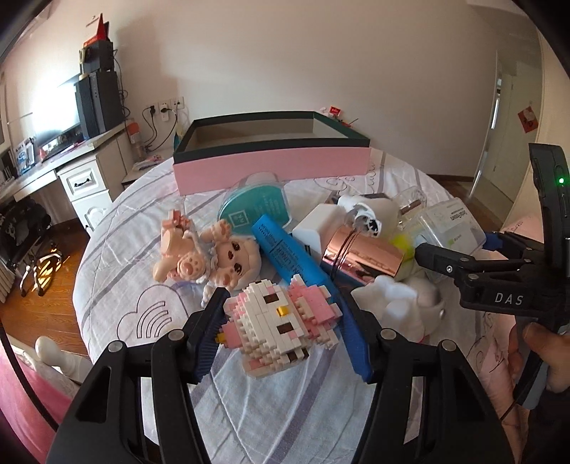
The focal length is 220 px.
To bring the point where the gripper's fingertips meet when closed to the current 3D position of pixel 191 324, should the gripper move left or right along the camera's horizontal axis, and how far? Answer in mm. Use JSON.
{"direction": "left", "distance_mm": 37}

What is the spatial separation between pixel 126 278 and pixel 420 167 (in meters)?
2.46

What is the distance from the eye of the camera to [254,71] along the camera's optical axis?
1094 millimetres

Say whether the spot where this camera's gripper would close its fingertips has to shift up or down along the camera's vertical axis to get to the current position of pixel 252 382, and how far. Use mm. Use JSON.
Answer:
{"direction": "down", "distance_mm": 52}

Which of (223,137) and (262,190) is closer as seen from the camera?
(262,190)

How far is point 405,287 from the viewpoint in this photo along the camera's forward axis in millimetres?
107

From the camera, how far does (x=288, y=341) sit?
0.269 feet

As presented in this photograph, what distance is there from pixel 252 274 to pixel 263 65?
143.5 cm

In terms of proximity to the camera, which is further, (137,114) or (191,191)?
(137,114)

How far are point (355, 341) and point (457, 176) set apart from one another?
3.13 metres

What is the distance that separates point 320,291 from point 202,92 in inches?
56.92

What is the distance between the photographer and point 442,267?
12.3cm

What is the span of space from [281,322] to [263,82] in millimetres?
1471

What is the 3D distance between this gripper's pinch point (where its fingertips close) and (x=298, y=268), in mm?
28

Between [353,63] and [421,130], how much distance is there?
968 mm

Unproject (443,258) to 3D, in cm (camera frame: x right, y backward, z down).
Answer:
(11.5, -12.2, 1.6)

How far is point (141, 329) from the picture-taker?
127mm

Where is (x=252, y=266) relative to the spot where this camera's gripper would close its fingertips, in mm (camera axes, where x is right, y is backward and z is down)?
(-19, -22, -13)

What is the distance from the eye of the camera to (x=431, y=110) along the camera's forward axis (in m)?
1.46

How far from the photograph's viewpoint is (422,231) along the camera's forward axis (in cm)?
15.0

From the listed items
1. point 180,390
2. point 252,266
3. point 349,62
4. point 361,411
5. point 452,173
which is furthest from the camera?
point 452,173

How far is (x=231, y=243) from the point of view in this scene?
5.88 inches

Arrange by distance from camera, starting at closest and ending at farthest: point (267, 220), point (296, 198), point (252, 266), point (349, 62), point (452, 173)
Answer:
1. point (252, 266)
2. point (267, 220)
3. point (296, 198)
4. point (349, 62)
5. point (452, 173)

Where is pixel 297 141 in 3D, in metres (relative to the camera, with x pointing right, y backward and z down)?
(0.023, -0.267, -0.121)

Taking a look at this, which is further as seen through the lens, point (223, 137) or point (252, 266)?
point (223, 137)

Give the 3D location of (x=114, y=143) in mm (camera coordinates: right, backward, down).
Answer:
(-889, -852, -489)

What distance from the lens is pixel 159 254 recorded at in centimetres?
18.6
